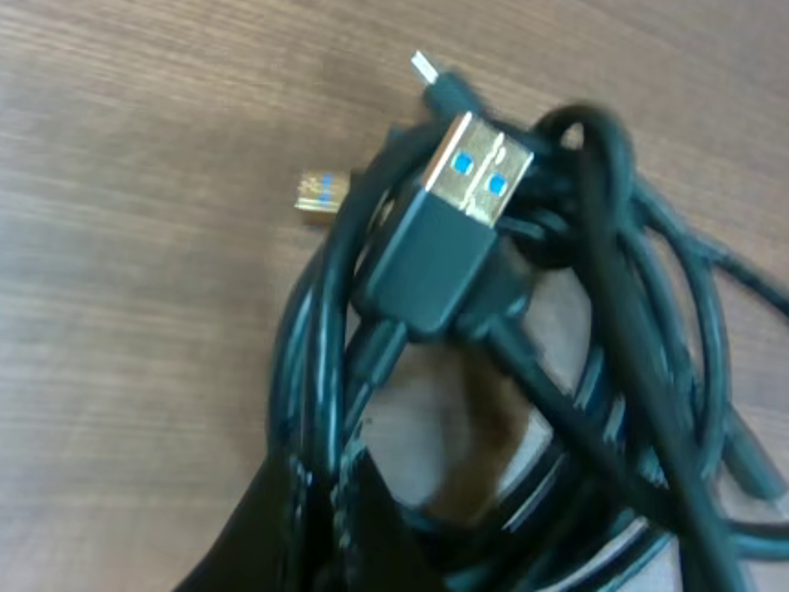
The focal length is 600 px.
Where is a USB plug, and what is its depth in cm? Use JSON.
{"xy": [435, 241], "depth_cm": 11.2}
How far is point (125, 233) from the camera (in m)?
0.142
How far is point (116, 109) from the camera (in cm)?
14.9
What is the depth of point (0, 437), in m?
0.124
